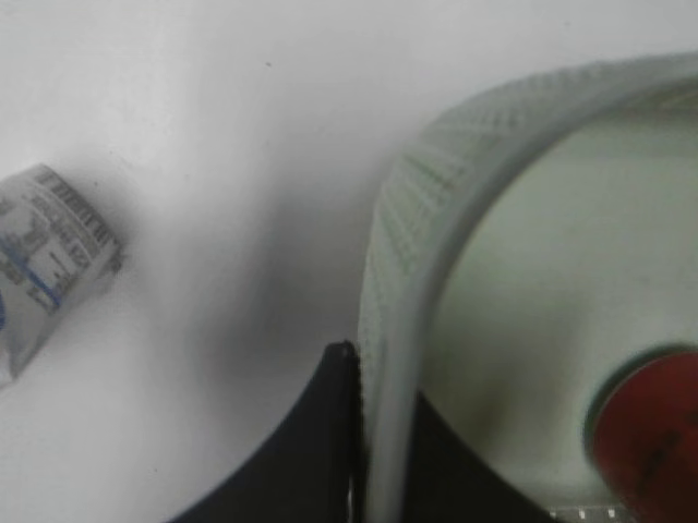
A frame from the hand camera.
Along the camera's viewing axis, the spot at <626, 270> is 17.9 cm out.
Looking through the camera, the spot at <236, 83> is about 20.1 cm away.
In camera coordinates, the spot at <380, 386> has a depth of 9.7 cm.
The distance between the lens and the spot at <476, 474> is 7.2 cm.
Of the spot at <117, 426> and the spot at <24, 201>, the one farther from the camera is the spot at <117, 426>.
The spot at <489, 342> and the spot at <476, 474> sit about 10.7 cm from each other.
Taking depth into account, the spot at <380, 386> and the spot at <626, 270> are 11.9 cm apart.
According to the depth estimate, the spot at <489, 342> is 17.5 cm from the camera.
